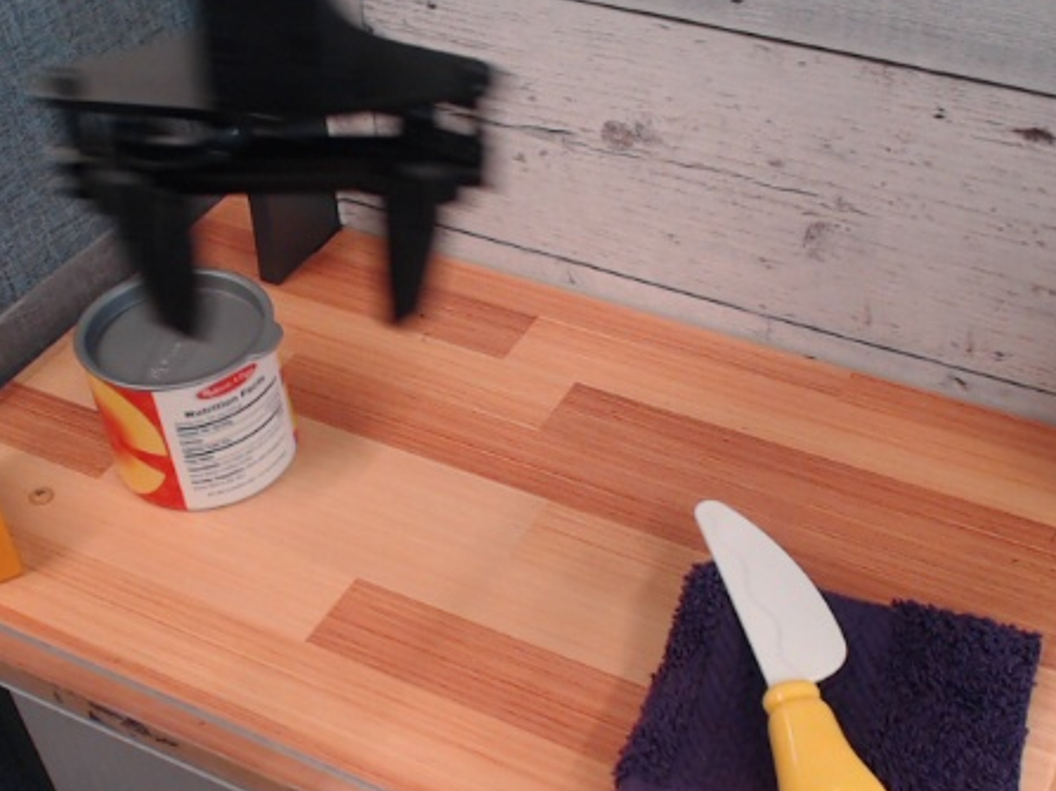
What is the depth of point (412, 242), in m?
0.35
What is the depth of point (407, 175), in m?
0.34
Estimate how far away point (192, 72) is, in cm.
33.0
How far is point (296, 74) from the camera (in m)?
0.32
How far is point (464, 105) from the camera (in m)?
0.33
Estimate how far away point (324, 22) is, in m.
0.31
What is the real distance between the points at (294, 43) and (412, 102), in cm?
3.1
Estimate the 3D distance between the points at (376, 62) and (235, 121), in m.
0.04
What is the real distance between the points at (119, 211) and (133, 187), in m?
0.008
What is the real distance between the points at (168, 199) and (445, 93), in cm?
6.9
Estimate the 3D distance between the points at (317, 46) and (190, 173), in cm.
5.0
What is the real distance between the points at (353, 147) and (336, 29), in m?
0.03
